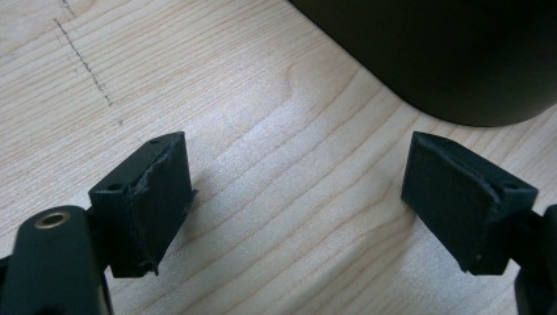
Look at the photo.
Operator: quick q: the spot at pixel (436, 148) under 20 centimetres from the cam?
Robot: yes
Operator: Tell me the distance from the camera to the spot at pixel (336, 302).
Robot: 8.7 centimetres from the camera.
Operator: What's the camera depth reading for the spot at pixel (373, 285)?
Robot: The spot at pixel (373, 285) sits about 8.9 centimetres away.
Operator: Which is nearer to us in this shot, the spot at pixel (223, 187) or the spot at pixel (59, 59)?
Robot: That would be the spot at pixel (223, 187).
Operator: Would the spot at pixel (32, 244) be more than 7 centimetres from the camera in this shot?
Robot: no
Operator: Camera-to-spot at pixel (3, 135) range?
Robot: It's about 10.8 centimetres away.
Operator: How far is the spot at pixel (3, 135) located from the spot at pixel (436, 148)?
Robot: Somewhere around 15.2 centimetres.
